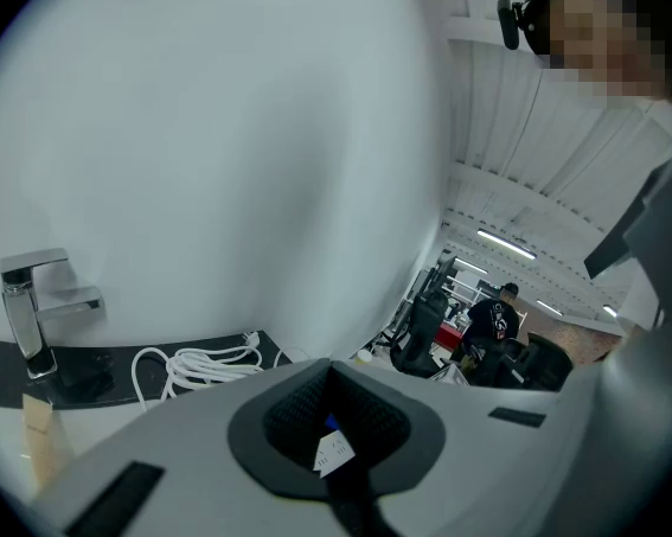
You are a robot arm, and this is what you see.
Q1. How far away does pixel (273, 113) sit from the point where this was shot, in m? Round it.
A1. 0.42

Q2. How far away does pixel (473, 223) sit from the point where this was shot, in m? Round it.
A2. 4.28

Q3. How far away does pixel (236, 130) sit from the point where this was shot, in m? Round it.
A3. 0.37

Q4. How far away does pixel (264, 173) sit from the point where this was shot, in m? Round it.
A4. 0.50

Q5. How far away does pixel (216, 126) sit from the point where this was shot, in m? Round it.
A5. 0.33

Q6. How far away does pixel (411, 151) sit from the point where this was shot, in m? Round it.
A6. 1.27

